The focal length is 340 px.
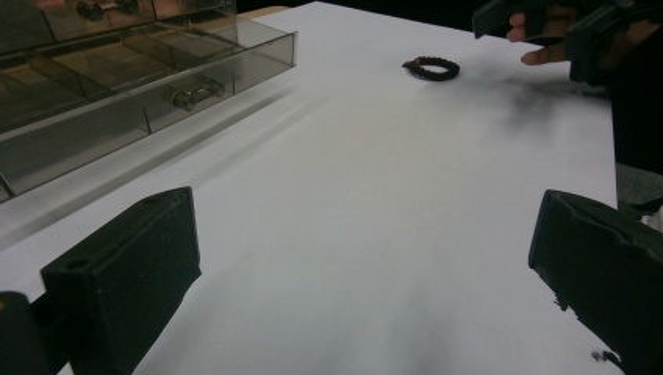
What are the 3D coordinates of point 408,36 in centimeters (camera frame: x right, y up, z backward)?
(11.4, 22.3, -49.8)

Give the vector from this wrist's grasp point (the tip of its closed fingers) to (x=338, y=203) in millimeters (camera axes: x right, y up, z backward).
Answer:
(-5, -3, -104)

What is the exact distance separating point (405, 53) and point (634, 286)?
42.9 centimetres

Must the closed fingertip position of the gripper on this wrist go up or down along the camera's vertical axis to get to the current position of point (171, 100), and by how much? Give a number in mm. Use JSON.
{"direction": "up", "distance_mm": 61}

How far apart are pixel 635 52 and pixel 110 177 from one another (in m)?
0.485

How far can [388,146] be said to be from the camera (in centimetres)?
27.3

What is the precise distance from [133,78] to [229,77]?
0.256 ft

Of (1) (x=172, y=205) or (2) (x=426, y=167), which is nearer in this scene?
(1) (x=172, y=205)

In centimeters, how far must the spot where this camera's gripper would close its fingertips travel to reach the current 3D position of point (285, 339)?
7.6

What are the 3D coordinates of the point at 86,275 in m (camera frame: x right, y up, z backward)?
(-0.040, -0.014, -0.055)

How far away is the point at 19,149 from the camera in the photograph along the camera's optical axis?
0.504 feet

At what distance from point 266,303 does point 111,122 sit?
128 mm

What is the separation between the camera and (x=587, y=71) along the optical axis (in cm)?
34.3

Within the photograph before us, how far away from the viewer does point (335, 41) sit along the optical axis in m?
0.465

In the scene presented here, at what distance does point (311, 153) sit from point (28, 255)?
0.577 ft

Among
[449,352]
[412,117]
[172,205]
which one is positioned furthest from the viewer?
[412,117]

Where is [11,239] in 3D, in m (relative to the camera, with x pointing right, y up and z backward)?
(-0.173, -0.028, -0.182)

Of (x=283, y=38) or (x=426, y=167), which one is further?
(x=283, y=38)

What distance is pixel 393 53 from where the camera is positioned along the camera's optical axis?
1.435ft

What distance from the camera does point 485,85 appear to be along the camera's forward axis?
37.7 cm

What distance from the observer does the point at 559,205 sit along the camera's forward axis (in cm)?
7.8

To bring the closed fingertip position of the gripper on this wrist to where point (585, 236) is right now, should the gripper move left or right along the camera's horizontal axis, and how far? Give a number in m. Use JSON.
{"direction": "right", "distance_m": 0.045}

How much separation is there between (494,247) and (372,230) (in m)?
0.071

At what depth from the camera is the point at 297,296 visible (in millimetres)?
166

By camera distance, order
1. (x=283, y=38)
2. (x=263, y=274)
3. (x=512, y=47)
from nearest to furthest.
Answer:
(x=263, y=274), (x=283, y=38), (x=512, y=47)

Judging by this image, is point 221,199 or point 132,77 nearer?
point 221,199

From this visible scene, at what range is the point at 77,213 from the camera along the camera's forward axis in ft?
0.654
